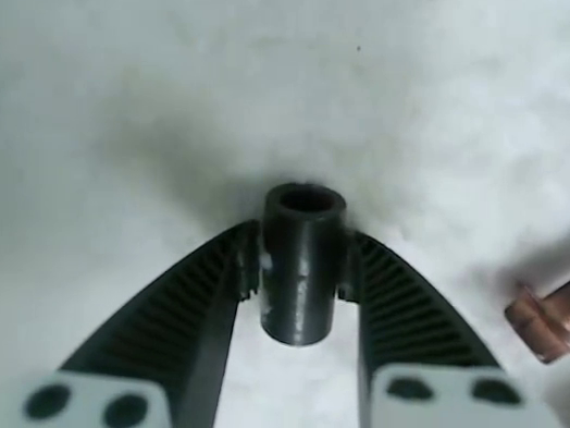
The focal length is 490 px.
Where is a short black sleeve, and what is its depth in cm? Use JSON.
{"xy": [302, 258], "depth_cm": 10.7}
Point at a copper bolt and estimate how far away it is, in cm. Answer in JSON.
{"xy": [567, 305], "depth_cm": 10.9}
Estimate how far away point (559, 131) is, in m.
0.104
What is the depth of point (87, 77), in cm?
10.1
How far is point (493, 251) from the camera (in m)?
0.116
